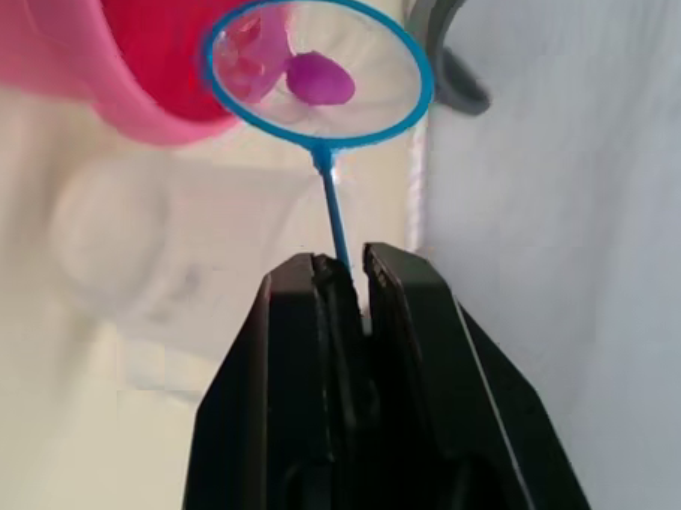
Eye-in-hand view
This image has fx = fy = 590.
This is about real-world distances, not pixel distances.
Question: How far are the spot at column 367, row 20 and the spot at column 60, row 371 from each other?
Answer: approx 22.0cm

Question: What is the distance between the camera and the spot at column 330, row 105?
Answer: 19.1cm.

Question: Could you estimate how far the spot at column 53, row 151 is from the camera?
Answer: Looks like 25.6cm.

Question: I need to know which is nearer the camera, the spot at column 304, row 54 or the spot at column 60, row 371.
Answer: The spot at column 304, row 54 is closest.

Question: Is the spot at column 288, row 24 more distant from the camera than 50cm?
Answer: No.

Question: Please report the distance between the lens and the spot at column 367, row 20.
Answer: 20.3cm from the camera.

Question: depth from camera for the spot at column 219, row 50
Answer: Maybe 18.2cm.

